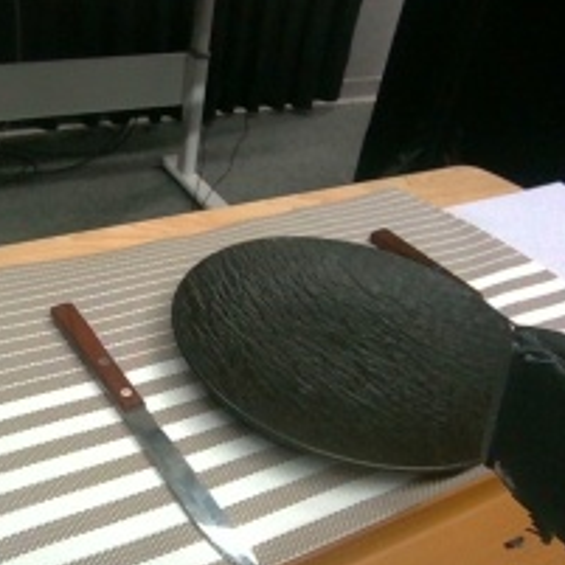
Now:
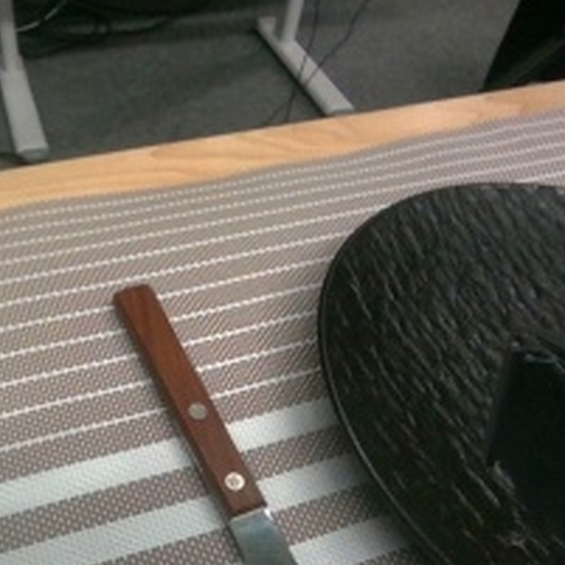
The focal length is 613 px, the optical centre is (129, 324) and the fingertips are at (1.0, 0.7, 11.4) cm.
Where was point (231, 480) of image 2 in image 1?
[124, 391]
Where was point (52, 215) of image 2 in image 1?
[6, 273]
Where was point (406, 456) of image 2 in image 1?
[222, 371]
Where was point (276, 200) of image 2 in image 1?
[155, 258]
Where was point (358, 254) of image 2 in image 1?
[198, 277]
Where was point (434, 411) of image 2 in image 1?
[241, 353]
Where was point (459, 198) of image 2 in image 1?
[261, 246]
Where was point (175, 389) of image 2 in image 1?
[90, 352]
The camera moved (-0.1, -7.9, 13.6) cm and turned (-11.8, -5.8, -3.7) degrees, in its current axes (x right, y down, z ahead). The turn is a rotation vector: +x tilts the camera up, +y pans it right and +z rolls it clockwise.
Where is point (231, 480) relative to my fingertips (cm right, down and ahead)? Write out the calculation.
Same point in image 1: (124, 391)
Lens distortion: small
Corrected for the turn = (124, 391) rotated by (11.8, 5.8, 3.7) degrees = (186, 266)
Shift in y = 266 − 480 = -214 px
Pixels from centre = 266 − 324 = -58 px
Depth = (focal length × move down − pixels from centre × move ahead) / shift = (613 × (-7.9) − (-58) × 13.6) / (-214) = (-4842.7 − (-788.8)) / (-214) = -4053.9 / (-214) = 18.9 cm
Right of the camera = (x − centre x) × depth / focal length = (231 − 129) × 18.9 / 613 = 3.1 cm
Down from the camera = (y − centre y) × depth / focal length = (480 − 324) × 18.9 / 613 = 4.8 cm
Offset = (right, down, depth) − fingertips = (3.1, 4.8, 18.9) − (1.0, 0.7, 11.4) = (2.1, 4.1, 7.5) cm
Between the fingers? no
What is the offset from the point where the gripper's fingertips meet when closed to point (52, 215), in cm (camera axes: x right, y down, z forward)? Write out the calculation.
Same point in image 1: (6, 273)
Lens distortion: small
Corrected for the turn = (6, 273) rotated by (11.8, 5.8, 3.7) degrees = (74, 137)
Shift in y = 137 − 215 = -78 px
Pixels from centre = 137 − 324 = -187 px
Depth = (focal length × move down − pixels from centre × move ahead) / shift = (613 × (-7.9) − (-187) × 13.6) / (-78) = (-4842.7 − (-2543.2)) / (-78) = -2299.5 / (-78) = 29.5 cm
Right of the camera = (x − centre x) × depth / focal length = (52 − 129) × 29.5 / 613 = -3.7 cm
Down from the camera = (y − centre y) × depth / focal length = (215 − 324) × 29.5 / 613 = -5.2 cm
Offset = (right, down, depth) − fingertips = (-3.7, -5.2, 29.5) − (1.0, 0.7, 11.4) = (-4.7, -5.9, 18.1) cm
Between the fingers? no
